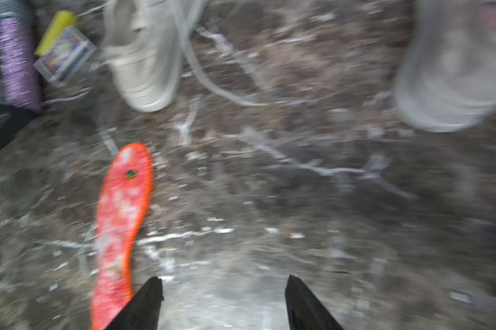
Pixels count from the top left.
Current distance from fingertips to the white shoe seen at (142, 36)? Reply in plain English.
From the end effector fingertips to the white shoe seen at (142, 36) it is 10.2 in.

The red insole seen at (123, 201) left of the gripper? Return a boolean.
True

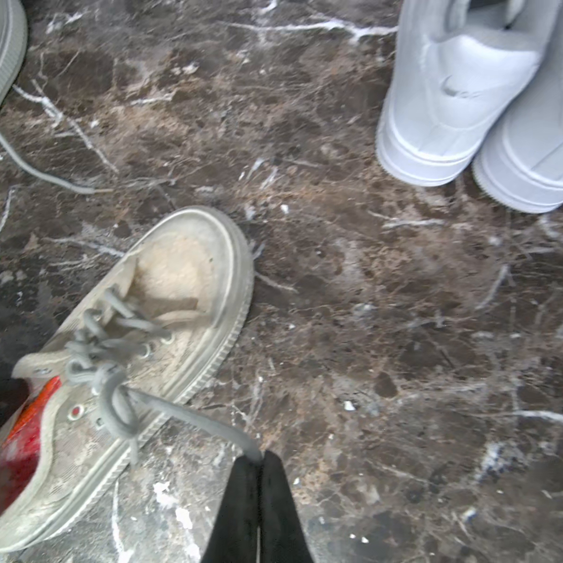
Current distance from fingertips to the worn beige shoe seen at (137, 348)? Reply in plain English.
From the end effector fingertips to the worn beige shoe seen at (137, 348) it is 4.9 in.

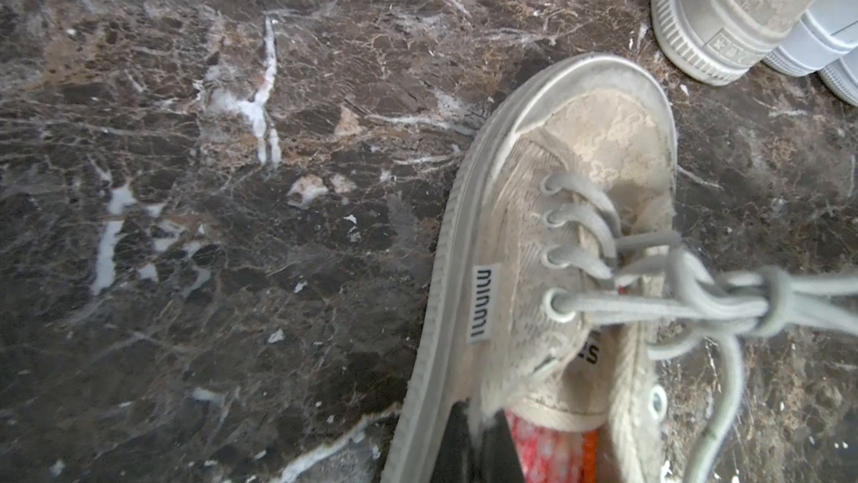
Current distance from fingertips to the shoe seen at (845, 19)? Reply in plain English.
From the end effector fingertips to the shoe seen at (845, 19) it is 13.4 in.

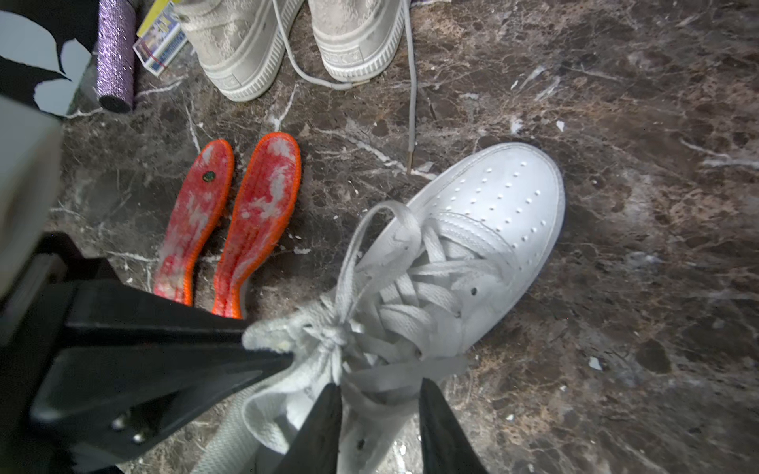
Current distance from fingertips to the shoelace seen at (357, 338)? Reply in plain English.
From the end effector fingertips to the shoelace seen at (357, 338) it is 0.9 in.

